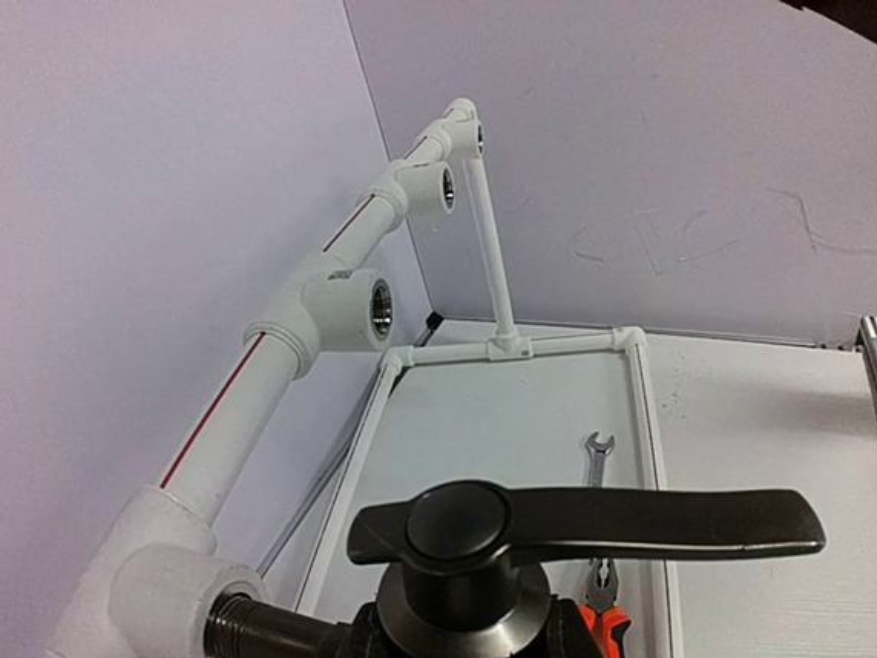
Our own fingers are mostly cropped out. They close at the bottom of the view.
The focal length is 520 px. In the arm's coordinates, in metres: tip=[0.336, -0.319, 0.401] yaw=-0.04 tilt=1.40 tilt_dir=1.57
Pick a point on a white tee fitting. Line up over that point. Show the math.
White tee fitting: at (161, 606)
Where the gripper would land: (474, 629)
Gap right in the image ≈ -0.081 m
Gap up in the image ≈ 0.005 m
Image right, in the arm's axes = (cos(yaw), sin(yaw)) = (cos(-0.04), sin(-0.04)) = (0.999, -0.040)
Image up, in the arm's axes = (-sin(yaw), cos(yaw)) = (0.040, 0.999)
Move = gap right × image right + gap up × image up = -0.081 × (0.999, -0.040) + 0.005 × (0.040, 0.999) = (-0.081, 0.008) m
Goal = tip + move = (0.336, -0.319) + (-0.081, 0.008) = (0.255, -0.311) m
Distance to move = √((-0.081)² + 0.008²) = 0.081 m
Lined up already (within 0.02 m)? 0.081 ≥ 0.02, so no
